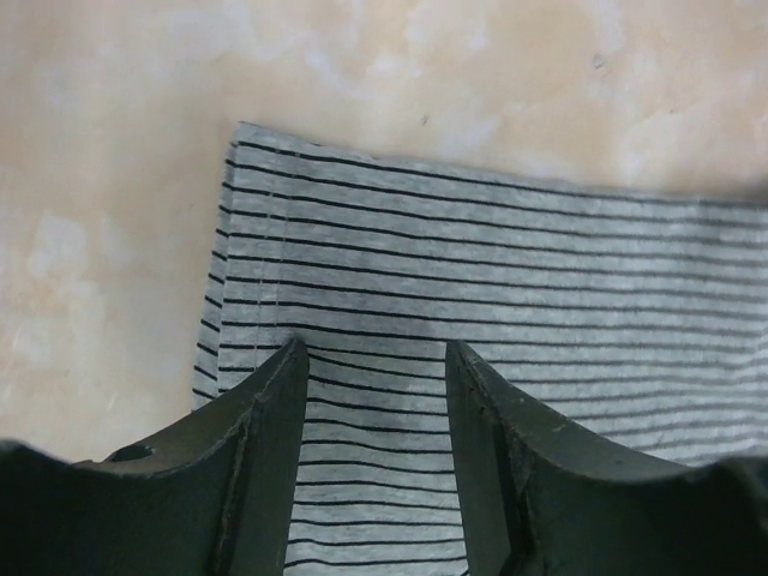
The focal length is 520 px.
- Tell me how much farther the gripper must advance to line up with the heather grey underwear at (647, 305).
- 0.030 metres
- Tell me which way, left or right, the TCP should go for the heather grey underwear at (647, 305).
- right
